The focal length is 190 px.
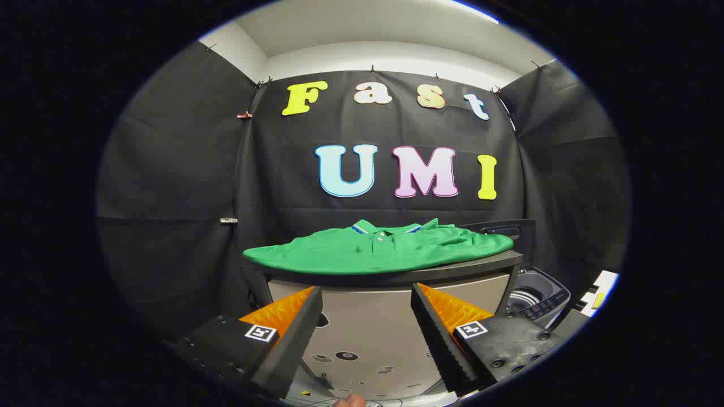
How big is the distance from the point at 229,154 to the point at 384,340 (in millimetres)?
1112

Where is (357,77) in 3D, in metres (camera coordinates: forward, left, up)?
(0.893, 0.054, 0.996)

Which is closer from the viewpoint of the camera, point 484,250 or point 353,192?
point 484,250

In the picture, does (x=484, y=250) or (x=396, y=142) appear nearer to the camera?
(x=484, y=250)

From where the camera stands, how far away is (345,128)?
2.958 ft

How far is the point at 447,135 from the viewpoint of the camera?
930 millimetres

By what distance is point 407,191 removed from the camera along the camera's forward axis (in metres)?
0.961

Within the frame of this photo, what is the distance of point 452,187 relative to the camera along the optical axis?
95.1cm

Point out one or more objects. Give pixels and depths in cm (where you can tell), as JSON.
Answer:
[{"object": "green shirt", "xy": [373, 251], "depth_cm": 26.7}, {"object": "washing machine", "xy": [537, 299]}, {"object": "counter", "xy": [396, 276], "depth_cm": 21.3}]

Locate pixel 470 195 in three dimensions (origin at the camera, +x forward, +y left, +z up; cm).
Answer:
(95.4, -60.8, 10.6)

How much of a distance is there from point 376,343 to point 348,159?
2.911ft

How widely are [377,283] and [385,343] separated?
0.154 meters

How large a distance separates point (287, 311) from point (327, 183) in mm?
863

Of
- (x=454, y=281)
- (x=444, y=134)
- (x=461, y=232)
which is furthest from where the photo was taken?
(x=444, y=134)

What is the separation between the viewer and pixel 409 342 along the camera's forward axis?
23.2 cm

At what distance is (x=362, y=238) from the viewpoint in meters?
0.350

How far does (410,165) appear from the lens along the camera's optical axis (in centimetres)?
94.5

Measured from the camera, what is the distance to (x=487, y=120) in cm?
91.6
